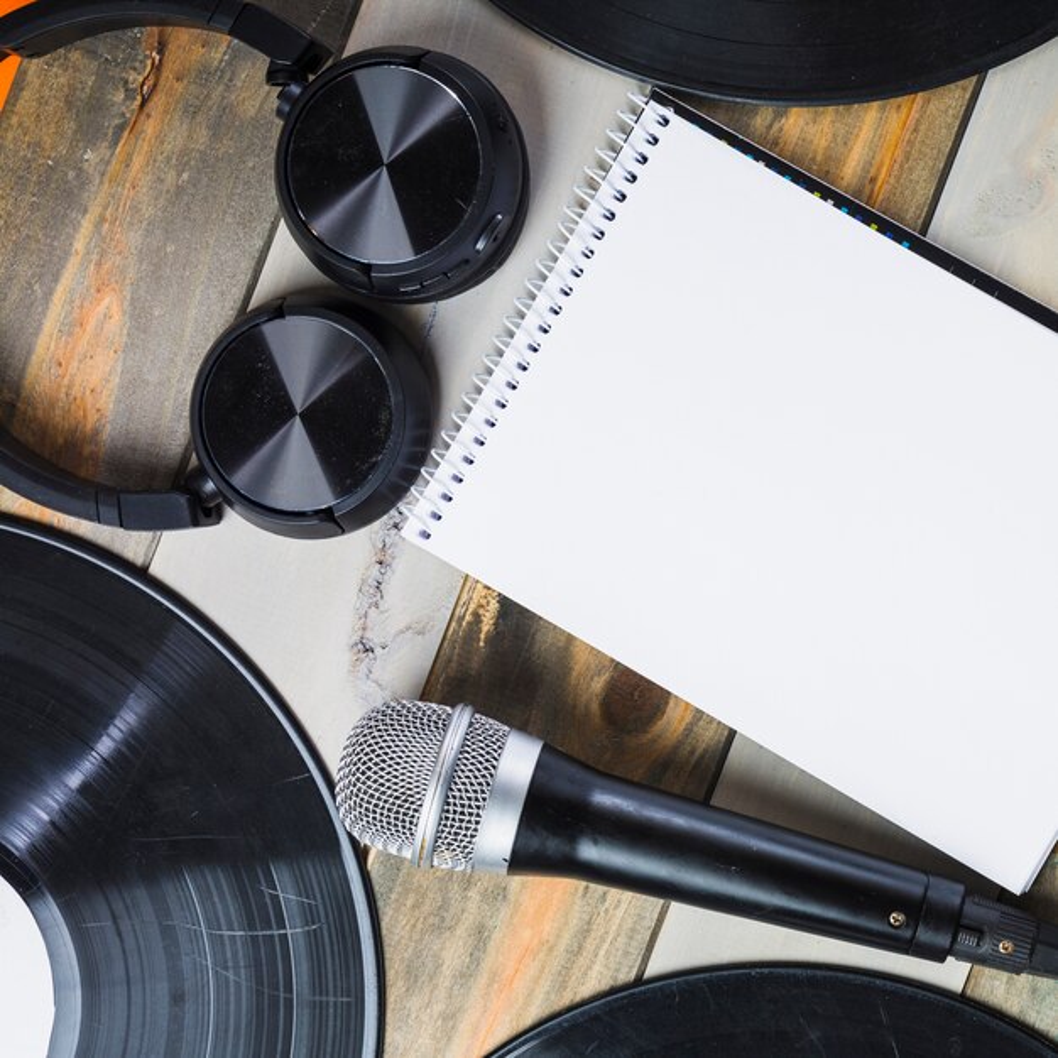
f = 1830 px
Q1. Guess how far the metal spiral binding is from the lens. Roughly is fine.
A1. about 607mm

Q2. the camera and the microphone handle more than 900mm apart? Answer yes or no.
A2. no

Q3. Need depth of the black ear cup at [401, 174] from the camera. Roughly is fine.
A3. about 579mm

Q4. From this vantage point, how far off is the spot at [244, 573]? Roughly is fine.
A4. about 631mm

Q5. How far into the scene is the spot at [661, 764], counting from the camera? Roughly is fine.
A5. about 624mm

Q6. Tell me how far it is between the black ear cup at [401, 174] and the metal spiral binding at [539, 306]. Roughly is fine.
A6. about 65mm

